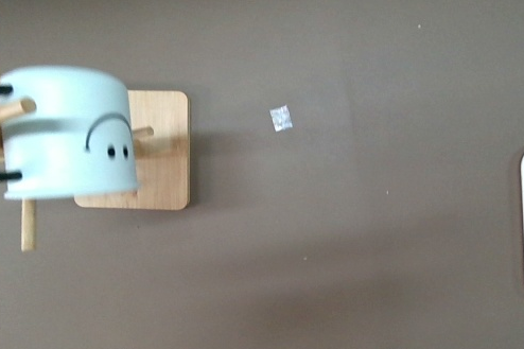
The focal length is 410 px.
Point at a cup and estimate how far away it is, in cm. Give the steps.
Pixel: (69, 147)
Edge pixels: (33, 67), (46, 197)
Apparent size = sqrt((46 - 33)**2 + (197 - 67)**2) = 131 px
Actual size ~ 8.6 cm
Distance from the camera = focal length * actual size / apparent size = 410 * 8.6 / 131 = 26.9 cm
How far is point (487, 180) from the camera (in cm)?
54.9
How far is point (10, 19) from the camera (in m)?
0.553
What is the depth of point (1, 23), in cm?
55.5
